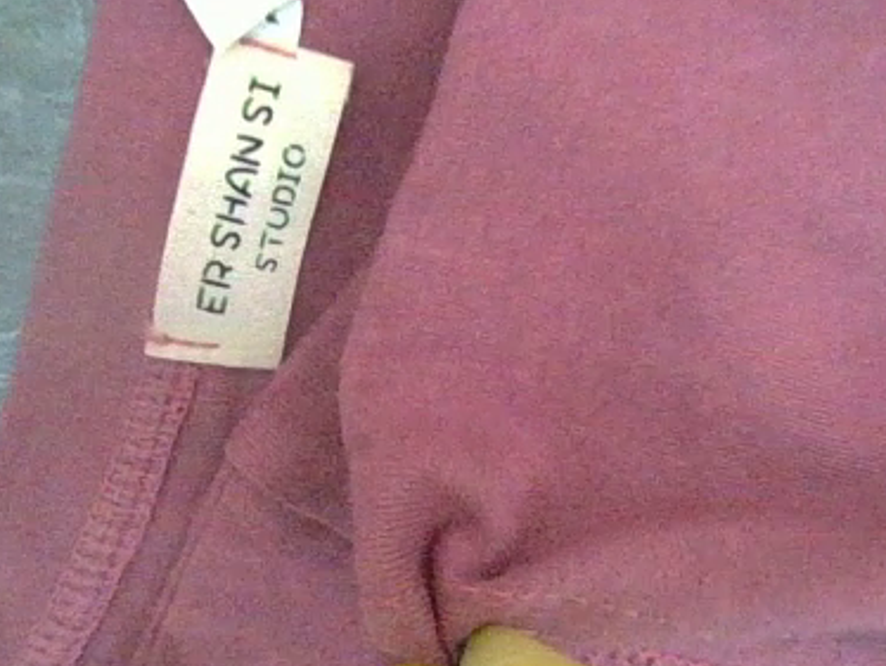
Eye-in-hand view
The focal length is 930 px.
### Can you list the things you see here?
Fabric, sewn-on label, grey surface, yellowish tip

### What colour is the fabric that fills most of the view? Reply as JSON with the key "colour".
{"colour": "pink"}

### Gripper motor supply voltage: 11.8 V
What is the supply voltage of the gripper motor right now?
11.8 V

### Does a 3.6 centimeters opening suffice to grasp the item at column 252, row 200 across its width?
Yes.

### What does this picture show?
It shows a close-up of a piece of stitched fabric with a printed label sewn onto it, and a yellowish tip at the bottom edge.

